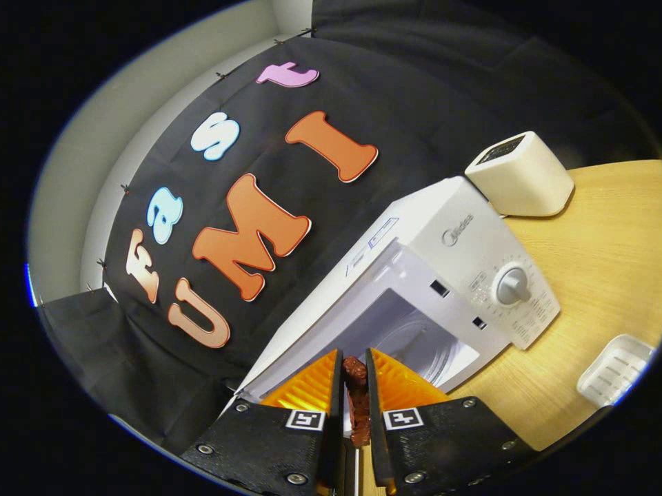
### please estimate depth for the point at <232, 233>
679 mm

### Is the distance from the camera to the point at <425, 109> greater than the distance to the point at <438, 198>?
yep

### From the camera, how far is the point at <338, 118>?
600 mm

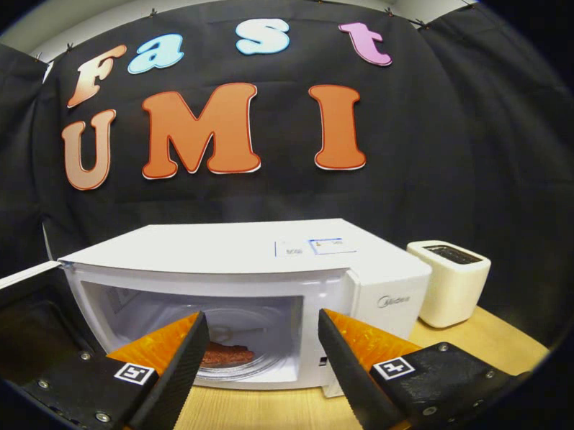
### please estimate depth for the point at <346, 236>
322 mm

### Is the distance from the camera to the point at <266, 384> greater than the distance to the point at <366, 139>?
nope

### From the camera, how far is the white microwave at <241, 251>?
266 mm

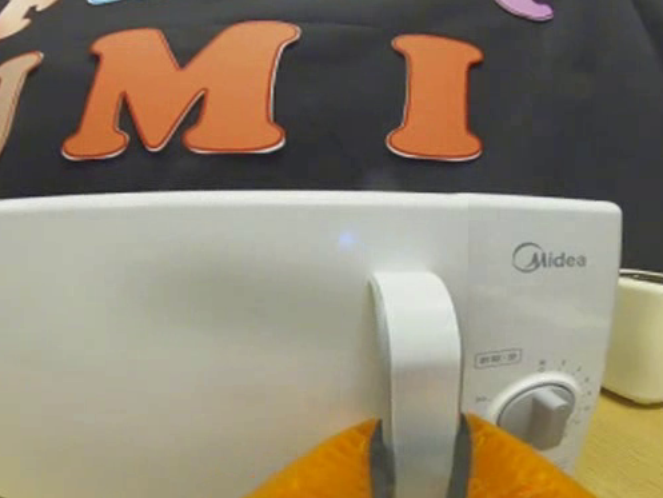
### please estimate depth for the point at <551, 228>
151 mm

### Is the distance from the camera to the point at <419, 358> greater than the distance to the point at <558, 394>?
nope

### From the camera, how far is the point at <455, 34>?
699 mm

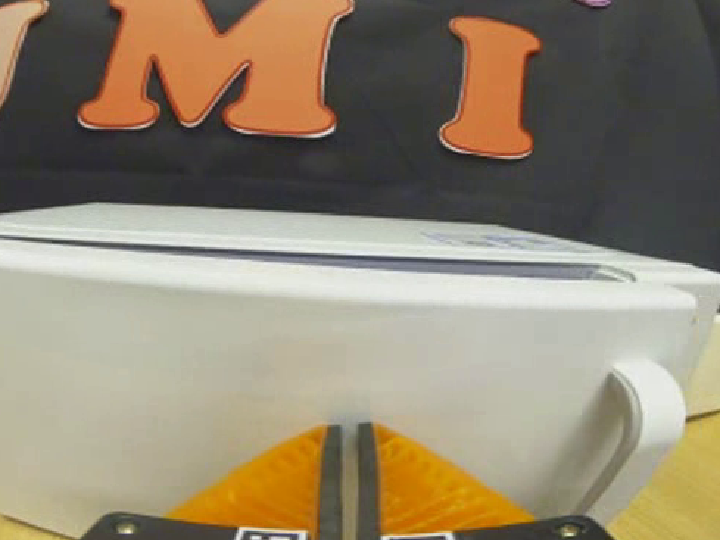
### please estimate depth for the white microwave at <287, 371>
155 mm

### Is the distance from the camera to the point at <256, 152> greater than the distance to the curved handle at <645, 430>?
yep

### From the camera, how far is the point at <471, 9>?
683 mm

